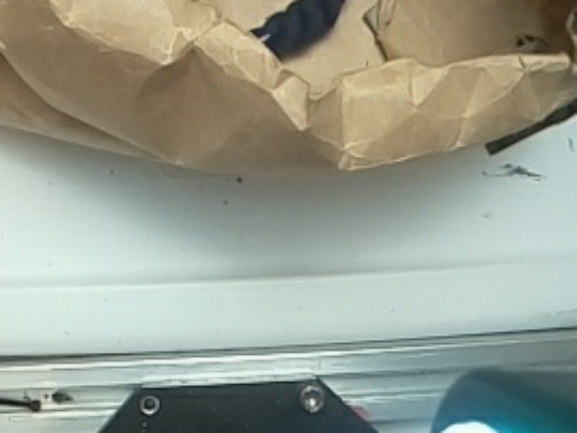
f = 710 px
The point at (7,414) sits 254 millimetres from the camera.
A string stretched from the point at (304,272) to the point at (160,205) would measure 59 millimetres.
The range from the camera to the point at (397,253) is 279 millimetres.
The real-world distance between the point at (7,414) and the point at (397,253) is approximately 158 millimetres.
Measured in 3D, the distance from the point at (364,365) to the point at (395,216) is 57 millimetres.
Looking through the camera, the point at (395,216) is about 279 millimetres away.
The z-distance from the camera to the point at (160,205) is 264 millimetres.
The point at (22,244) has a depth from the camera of 255 millimetres.
